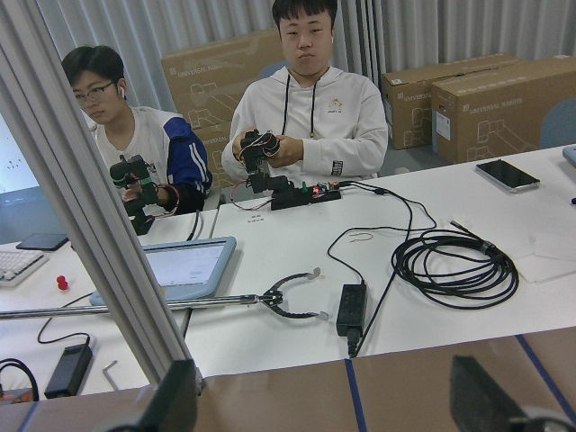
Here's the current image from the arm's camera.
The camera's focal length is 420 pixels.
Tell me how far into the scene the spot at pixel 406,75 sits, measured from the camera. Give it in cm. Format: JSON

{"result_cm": 308.3}

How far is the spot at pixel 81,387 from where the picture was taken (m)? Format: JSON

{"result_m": 0.741}

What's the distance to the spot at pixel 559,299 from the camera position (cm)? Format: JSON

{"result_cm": 71.4}

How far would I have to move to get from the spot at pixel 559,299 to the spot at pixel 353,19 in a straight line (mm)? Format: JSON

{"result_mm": 2818}

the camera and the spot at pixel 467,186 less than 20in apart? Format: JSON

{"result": false}

